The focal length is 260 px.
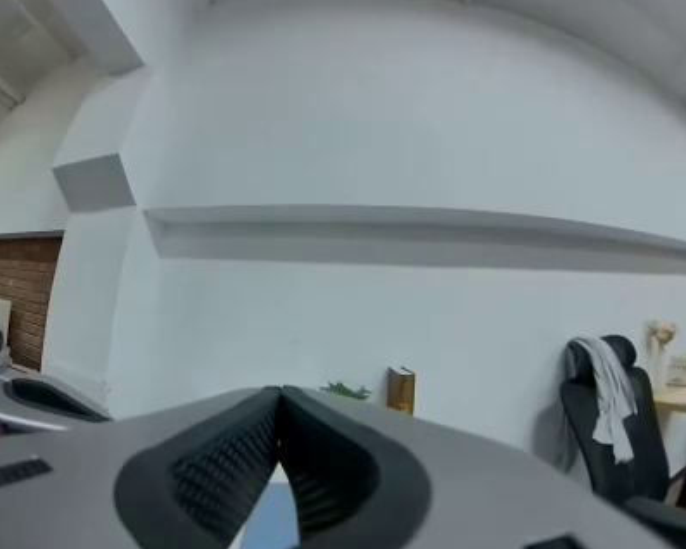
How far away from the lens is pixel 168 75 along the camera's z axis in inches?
32.33

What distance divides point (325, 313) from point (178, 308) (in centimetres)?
56.5

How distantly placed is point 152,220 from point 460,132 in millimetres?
1266

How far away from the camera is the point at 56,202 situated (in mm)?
782

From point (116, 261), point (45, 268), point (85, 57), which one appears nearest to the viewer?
point (116, 261)

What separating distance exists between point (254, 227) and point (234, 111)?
19.67 inches

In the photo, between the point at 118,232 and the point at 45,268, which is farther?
the point at 45,268

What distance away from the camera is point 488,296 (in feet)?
3.172

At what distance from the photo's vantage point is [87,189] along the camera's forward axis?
2.215ft

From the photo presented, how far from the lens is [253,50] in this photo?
3.227 feet

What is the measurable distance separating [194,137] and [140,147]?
0.719ft

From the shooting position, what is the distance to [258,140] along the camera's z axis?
857 millimetres

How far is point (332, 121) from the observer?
0.896 m

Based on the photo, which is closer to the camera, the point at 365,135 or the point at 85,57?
the point at 365,135

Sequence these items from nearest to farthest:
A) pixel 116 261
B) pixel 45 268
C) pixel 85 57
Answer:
pixel 116 261 → pixel 45 268 → pixel 85 57

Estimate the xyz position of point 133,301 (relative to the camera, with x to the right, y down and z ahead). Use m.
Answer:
(-0.744, 0.110, 0.749)

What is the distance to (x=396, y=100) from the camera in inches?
37.20

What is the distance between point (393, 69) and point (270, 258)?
987mm

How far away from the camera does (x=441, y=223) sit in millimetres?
978

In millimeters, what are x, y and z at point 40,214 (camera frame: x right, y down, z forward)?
(-1525, -296, 759)

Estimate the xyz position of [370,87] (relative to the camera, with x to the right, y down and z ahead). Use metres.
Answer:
(0.148, -0.766, 0.953)

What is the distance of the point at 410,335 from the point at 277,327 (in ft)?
1.516

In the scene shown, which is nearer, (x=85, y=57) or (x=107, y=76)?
(x=107, y=76)
